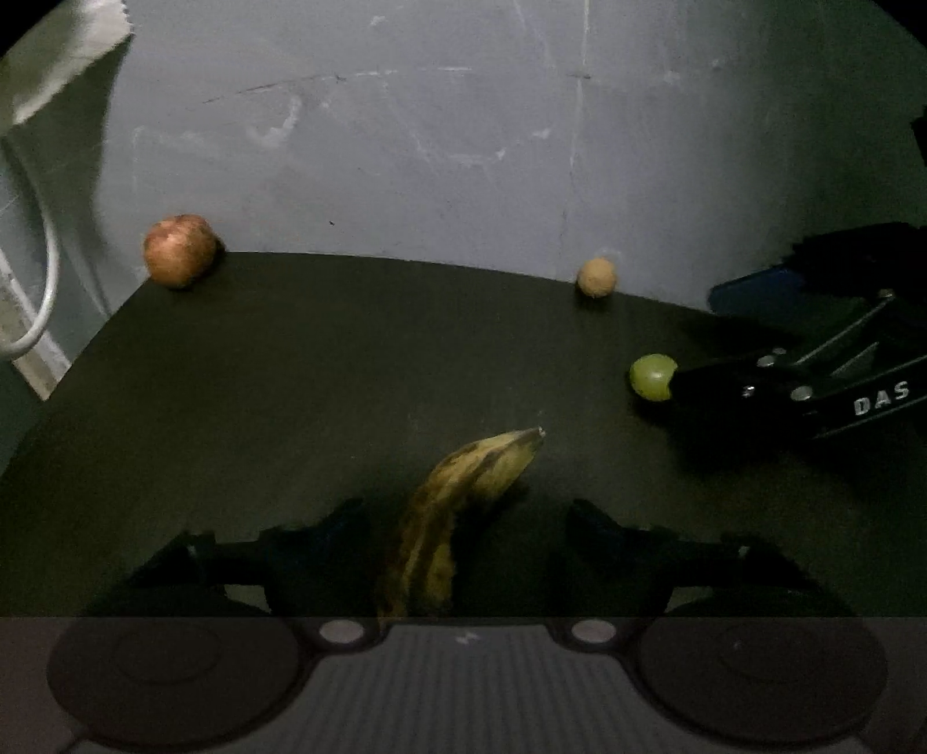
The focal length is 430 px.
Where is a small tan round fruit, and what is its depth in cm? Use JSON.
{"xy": [597, 277], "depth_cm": 25.8}
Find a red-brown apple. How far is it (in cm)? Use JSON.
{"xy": [178, 250], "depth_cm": 26.0}
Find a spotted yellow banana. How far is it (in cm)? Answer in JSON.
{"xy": [457, 498], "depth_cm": 15.3}
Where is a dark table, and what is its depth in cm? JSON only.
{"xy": [302, 371], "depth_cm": 23.1}
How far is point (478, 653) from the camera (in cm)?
5.2
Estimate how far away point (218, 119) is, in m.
0.225
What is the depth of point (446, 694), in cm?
4.3
